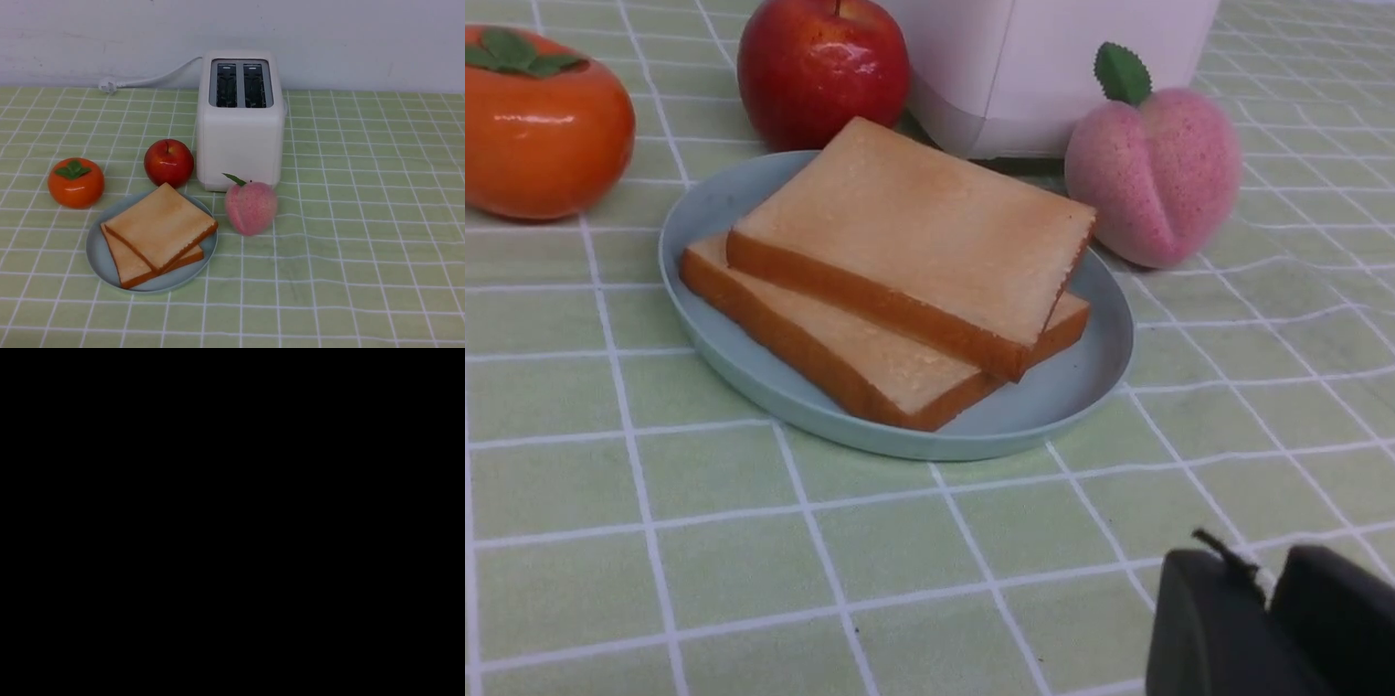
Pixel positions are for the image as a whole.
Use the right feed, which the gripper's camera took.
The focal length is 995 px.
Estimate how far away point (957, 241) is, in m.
0.37
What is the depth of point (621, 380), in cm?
33.1
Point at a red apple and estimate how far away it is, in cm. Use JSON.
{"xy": [820, 63], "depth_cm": 42.8}
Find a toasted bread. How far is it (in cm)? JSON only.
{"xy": [916, 232], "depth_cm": 37.0}
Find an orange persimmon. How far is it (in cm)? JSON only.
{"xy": [517, 116], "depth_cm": 34.9}
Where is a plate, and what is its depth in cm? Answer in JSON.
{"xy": [1103, 373], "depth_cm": 37.4}
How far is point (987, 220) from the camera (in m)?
0.39
